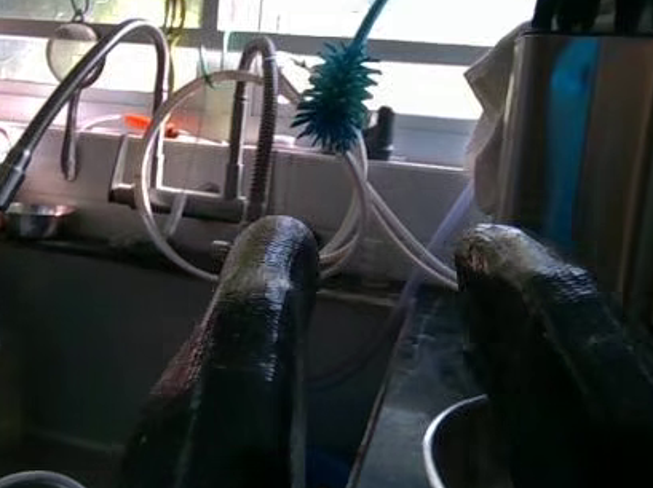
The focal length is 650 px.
the spot at <609, 122> camera range (inches) = 15.4
the spot at <521, 110> camera range (inches) = 16.6
the spot at <232, 187> camera range (inches) = 26.5
the spot at <0, 361> camera range (inches) = 27.4
